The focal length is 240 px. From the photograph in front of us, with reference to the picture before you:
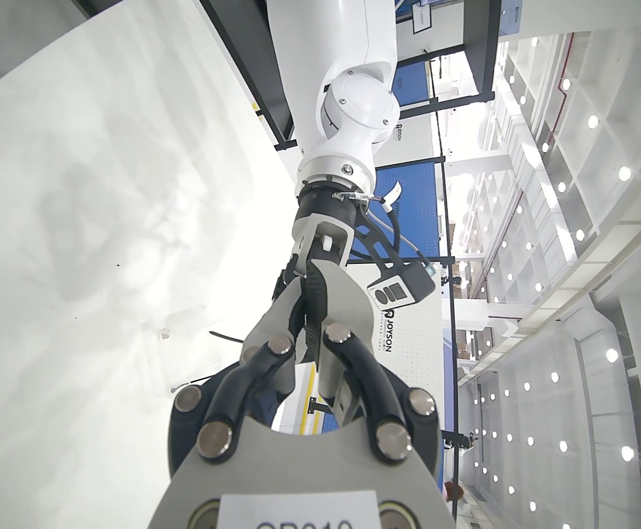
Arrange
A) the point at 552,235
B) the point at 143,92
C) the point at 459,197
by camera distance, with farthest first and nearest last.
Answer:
the point at 459,197
the point at 552,235
the point at 143,92

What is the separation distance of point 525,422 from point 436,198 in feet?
17.209

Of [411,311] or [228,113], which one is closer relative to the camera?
[228,113]

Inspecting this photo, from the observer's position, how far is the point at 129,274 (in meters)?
0.253

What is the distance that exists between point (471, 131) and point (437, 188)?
3804 mm

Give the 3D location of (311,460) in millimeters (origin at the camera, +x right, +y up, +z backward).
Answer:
(0, -44, -54)

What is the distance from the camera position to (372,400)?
0.214ft

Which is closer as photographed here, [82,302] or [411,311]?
[82,302]

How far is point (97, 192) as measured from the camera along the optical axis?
22.1cm

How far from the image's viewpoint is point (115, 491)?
237 mm

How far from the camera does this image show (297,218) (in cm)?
22.4

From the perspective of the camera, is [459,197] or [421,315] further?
[459,197]

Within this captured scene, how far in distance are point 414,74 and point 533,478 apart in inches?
259.80

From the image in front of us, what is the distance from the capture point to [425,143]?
2.161 m

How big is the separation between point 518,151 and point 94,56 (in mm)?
5820

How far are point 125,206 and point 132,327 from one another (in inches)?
5.01

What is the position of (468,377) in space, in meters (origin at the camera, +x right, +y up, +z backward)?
(3.793, -2.681, -5.754)

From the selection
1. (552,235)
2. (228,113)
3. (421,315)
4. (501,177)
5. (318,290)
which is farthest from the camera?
(501,177)

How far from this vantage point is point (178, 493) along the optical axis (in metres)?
0.049

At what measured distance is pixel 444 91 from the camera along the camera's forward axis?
4034mm

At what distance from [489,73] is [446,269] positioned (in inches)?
59.65

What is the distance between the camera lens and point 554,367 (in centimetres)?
386.6

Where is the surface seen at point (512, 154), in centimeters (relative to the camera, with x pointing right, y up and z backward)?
(373.4, 209.5, -425.7)
